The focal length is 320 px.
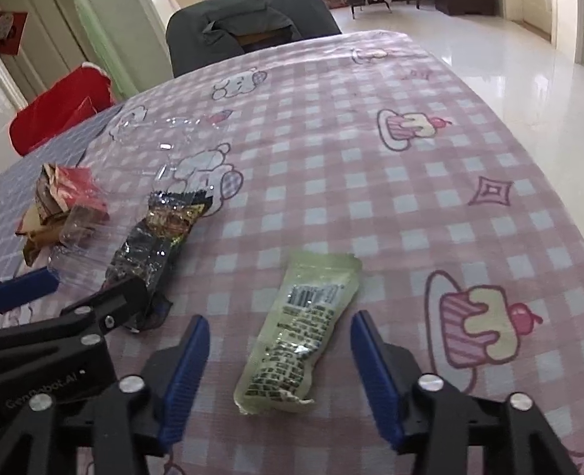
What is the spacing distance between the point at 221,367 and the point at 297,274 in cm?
5.6

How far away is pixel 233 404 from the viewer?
11.9cm

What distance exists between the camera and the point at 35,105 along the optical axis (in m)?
0.769

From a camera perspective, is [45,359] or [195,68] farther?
[195,68]

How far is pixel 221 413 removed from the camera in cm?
11.7

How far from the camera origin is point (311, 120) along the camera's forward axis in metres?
0.239

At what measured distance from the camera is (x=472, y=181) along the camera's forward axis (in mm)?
159

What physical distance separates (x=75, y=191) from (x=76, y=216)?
5.1cm

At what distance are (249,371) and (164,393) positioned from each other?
0.059 meters

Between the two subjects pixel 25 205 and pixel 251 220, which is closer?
pixel 251 220

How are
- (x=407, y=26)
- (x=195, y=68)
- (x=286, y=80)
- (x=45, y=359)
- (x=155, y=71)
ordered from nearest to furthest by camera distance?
(x=45, y=359)
(x=286, y=80)
(x=195, y=68)
(x=155, y=71)
(x=407, y=26)

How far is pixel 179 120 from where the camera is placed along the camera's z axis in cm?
31.2

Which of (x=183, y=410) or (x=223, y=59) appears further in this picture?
(x=223, y=59)

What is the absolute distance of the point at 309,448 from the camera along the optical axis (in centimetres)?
10.0

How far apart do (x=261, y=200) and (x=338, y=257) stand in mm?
65

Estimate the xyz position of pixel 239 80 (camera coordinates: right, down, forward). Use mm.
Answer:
(-58, -178, 332)

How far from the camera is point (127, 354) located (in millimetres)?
147

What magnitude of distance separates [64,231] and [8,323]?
0.107 metres

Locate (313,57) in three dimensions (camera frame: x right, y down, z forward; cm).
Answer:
(2.7, -20.8, 33.4)

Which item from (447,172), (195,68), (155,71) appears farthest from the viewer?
(155,71)

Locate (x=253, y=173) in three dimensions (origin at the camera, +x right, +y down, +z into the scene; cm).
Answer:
(-2.6, -4.3, 21.4)

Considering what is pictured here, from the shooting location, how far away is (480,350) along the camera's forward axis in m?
0.105

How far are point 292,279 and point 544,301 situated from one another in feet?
0.390
